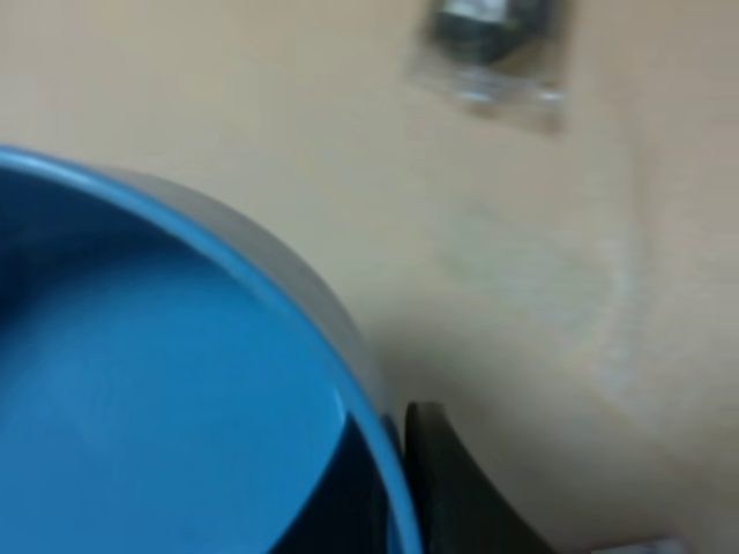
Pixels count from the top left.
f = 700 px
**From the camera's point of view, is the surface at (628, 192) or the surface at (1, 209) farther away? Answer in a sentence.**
The surface at (628, 192) is the farther one.

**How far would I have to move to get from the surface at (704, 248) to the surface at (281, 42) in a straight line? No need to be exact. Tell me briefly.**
Best guess: 17 cm.

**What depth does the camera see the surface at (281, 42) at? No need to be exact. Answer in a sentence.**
The surface at (281, 42) sits about 26 cm away.

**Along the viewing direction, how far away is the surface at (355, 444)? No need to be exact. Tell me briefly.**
10 cm from the camera.

